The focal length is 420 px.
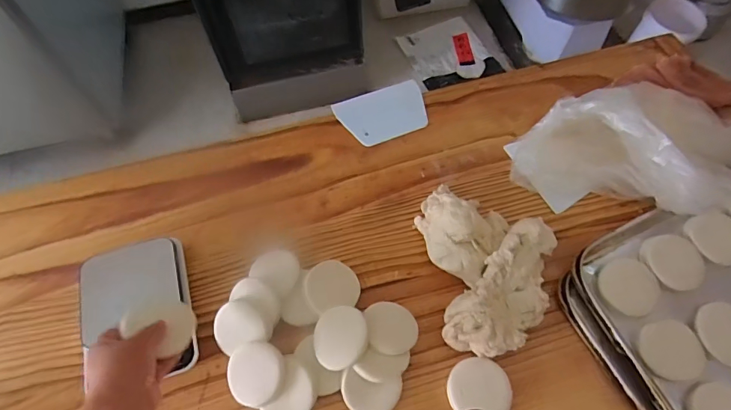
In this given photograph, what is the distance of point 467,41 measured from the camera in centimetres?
145.0

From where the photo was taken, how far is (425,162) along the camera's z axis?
63.7 cm

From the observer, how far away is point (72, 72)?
143.9cm

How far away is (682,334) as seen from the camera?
485 mm

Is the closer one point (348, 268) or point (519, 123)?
point (348, 268)

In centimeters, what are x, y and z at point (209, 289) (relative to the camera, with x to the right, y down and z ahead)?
(-20.1, 10.8, 54.6)

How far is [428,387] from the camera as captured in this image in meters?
0.496

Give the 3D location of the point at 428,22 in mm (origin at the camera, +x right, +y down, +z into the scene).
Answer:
(221, -638, 1484)

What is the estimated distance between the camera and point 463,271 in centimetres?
52.0

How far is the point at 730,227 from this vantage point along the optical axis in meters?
0.522

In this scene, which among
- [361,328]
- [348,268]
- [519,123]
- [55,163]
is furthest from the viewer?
[55,163]

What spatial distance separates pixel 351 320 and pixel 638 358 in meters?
0.327

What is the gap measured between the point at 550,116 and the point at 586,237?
0.571 ft

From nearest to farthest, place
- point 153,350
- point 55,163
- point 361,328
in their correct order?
point 153,350 < point 361,328 < point 55,163

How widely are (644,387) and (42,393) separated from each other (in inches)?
26.63

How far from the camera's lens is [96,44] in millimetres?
1496

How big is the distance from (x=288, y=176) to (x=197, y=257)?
17.1 cm

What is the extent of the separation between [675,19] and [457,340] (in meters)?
1.181

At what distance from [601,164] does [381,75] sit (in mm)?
968

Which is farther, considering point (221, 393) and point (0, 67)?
point (0, 67)

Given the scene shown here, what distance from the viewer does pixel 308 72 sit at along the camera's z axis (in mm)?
1363

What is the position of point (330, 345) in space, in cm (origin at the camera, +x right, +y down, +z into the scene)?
(-4.0, 16.0, 48.3)
